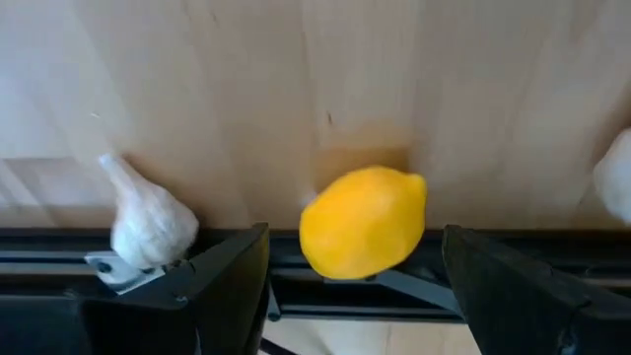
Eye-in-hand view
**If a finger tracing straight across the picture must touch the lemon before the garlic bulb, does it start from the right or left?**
Right.

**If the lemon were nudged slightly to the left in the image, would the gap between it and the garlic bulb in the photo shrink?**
Yes.

